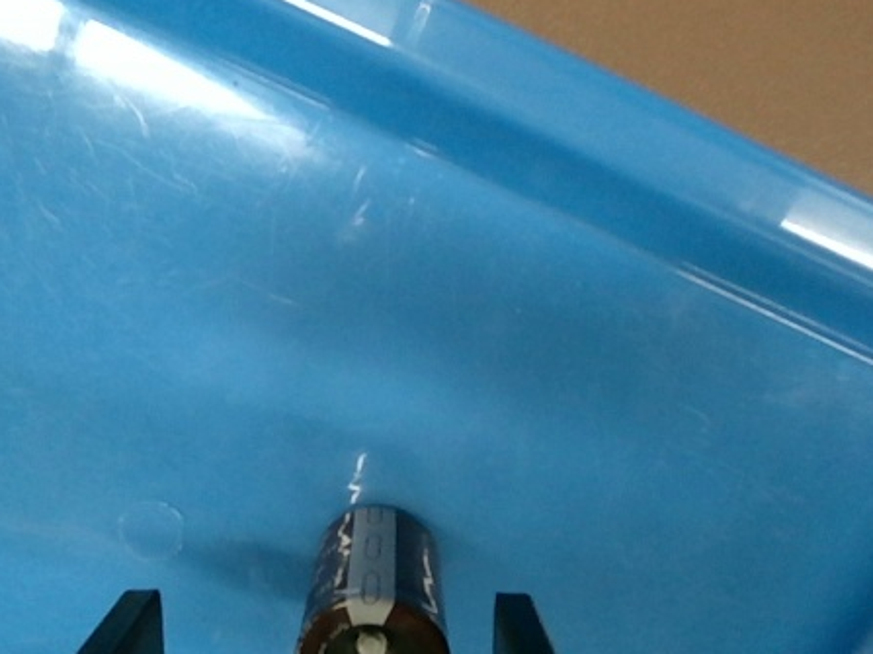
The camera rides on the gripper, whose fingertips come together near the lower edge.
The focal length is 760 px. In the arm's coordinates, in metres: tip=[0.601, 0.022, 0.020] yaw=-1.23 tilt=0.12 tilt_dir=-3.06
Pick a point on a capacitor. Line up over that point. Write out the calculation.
Capacitor: pixel (372, 613)
Spot straight below the gripper: (325, 651)
Error right in the image ~ 0.011 m
Error up in the image ~ 0.019 m
Image right, in the arm's axes = (cos(yaw), sin(yaw)) = (cos(-1.23), sin(-1.23)) = (0.334, -0.942)
Image up, in the arm's axes = (-sin(yaw), cos(yaw)) = (0.942, 0.334)
Move = error right * image right + error up * image up = 0.011 * (0.334, -0.942) + 0.019 * (0.942, 0.334) = (0.022, -0.004) m
New position = tip + move = (0.601, 0.022) + (0.022, -0.004) = (0.623, 0.018) m
Distance to move = sqrt(0.022**2 + (-0.004)**2) = 0.022 m
Lined up to begin with (within 0.02 m)? 0.022 >= 0.02, so no
